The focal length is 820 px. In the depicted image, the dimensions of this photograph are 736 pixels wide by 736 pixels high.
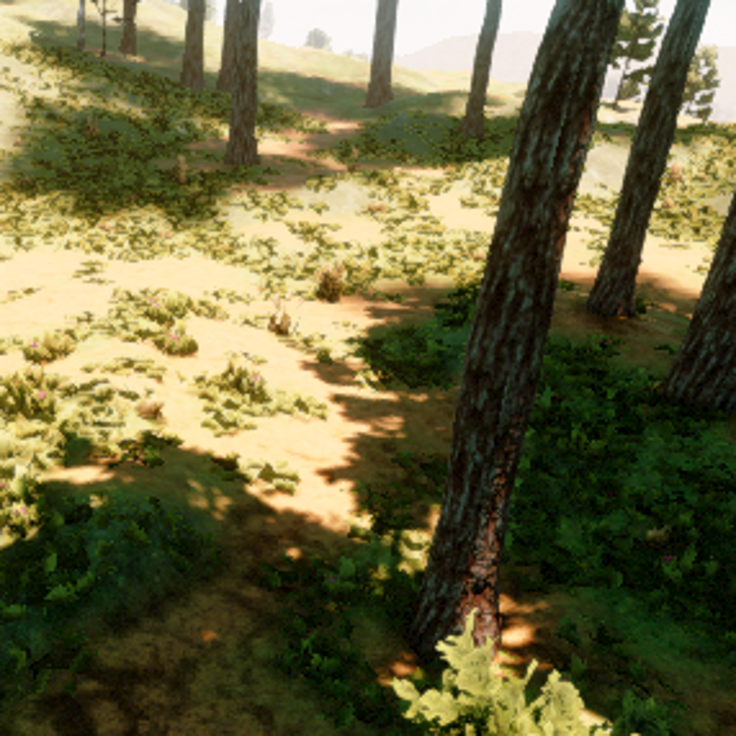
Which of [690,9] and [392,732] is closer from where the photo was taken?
[392,732]

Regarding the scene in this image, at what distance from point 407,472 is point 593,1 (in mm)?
6325

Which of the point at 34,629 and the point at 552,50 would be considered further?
the point at 34,629

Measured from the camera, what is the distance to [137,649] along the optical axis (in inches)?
280

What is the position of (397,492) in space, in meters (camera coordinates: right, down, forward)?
(0.35, 1.64, 10.45)

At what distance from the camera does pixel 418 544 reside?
932cm

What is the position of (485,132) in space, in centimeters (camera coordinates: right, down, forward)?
(428, -873, 3418)

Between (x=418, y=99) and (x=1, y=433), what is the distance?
114ft

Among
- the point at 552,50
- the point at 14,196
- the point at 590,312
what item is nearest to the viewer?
the point at 552,50

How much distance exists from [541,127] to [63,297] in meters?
11.8

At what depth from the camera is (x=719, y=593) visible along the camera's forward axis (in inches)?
329

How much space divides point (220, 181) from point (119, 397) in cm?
1585

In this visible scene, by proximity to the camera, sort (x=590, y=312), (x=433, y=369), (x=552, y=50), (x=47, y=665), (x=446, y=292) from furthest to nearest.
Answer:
(x=446, y=292)
(x=590, y=312)
(x=433, y=369)
(x=47, y=665)
(x=552, y=50)

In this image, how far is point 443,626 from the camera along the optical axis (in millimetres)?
7277

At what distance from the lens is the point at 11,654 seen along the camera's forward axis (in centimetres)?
679

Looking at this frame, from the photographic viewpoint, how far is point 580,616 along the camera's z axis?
8.09 meters

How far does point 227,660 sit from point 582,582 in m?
3.85

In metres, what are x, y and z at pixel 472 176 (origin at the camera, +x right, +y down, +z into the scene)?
(3.01, -5.58, 26.77)

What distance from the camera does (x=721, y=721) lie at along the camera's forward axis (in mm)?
6847

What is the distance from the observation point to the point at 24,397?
10.5 metres

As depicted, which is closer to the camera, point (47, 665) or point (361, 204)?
point (47, 665)

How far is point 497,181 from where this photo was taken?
87.3 ft

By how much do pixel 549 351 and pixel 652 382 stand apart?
6.11 ft
